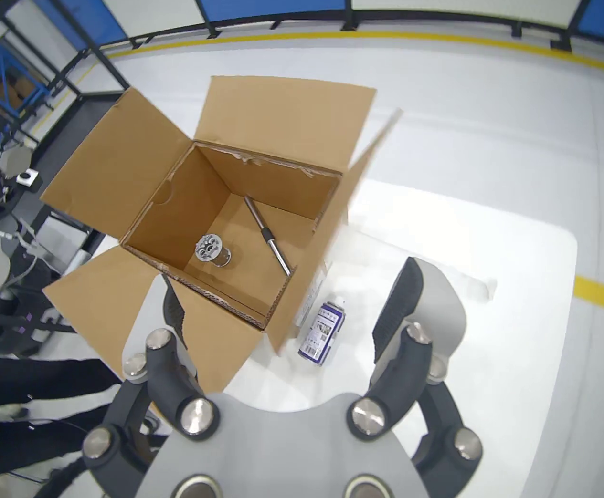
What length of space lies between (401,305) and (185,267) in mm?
506

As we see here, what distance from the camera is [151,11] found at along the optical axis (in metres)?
2.267

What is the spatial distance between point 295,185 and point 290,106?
0.124 m

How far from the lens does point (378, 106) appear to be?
146.7 cm

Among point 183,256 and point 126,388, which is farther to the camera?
point 183,256

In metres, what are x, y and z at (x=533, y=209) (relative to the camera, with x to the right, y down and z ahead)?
(1.067, -0.181, 1.019)

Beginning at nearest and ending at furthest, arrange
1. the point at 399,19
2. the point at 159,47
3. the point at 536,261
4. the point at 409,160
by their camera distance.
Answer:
the point at 536,261, the point at 409,160, the point at 399,19, the point at 159,47

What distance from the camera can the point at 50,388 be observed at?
742mm

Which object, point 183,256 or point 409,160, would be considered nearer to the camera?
point 183,256

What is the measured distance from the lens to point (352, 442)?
5.5 cm

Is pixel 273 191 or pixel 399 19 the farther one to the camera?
pixel 399 19

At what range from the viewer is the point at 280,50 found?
1.962 metres

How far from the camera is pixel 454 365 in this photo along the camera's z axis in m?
0.347

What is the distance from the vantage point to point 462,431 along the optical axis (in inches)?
2.60

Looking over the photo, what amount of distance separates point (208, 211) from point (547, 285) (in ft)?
2.112

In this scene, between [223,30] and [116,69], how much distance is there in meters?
2.544

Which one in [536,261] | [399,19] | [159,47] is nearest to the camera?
[536,261]

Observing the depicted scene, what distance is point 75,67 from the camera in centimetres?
267.7

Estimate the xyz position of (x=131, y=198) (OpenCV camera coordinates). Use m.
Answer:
(-0.287, -0.083, 0.370)

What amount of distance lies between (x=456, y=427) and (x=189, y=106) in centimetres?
243.0

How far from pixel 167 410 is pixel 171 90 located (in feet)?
9.162

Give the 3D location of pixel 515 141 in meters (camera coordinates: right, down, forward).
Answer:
(1.143, -0.573, 1.171)

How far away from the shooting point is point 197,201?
47.5 centimetres
